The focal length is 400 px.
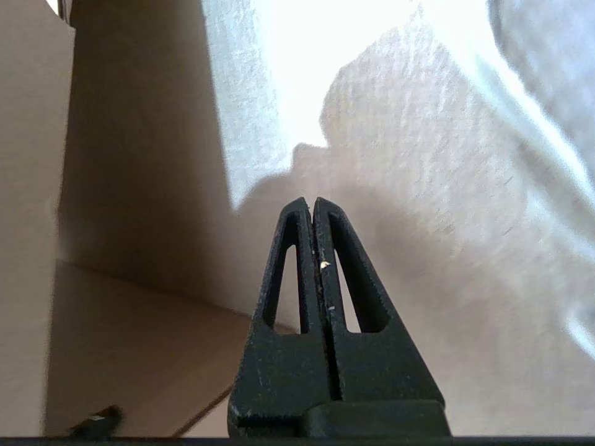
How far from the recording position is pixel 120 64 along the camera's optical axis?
0.729 feet

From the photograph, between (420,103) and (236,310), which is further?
(236,310)

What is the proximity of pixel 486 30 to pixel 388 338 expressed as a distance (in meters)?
0.100

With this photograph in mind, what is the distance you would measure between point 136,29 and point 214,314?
0.544 ft

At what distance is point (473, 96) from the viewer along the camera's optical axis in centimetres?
13.2

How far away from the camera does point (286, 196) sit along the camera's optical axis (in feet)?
0.608

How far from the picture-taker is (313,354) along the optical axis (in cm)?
7.8

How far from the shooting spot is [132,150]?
241 mm

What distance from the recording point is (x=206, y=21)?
0.594 feet

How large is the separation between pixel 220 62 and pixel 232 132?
32 millimetres

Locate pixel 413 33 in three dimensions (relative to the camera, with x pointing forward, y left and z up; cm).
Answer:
(13.5, -3.9, 6.3)

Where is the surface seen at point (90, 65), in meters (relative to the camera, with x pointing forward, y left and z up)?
(0.236, 0.126, 0.096)

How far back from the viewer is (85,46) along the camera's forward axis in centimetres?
23.3

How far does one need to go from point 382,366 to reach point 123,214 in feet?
0.783

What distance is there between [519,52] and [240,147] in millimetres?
120

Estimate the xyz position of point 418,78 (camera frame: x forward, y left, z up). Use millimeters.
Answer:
(139, -41, 50)

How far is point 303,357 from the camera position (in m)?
0.078

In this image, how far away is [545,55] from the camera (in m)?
0.118

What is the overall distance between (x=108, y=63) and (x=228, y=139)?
9.7 centimetres
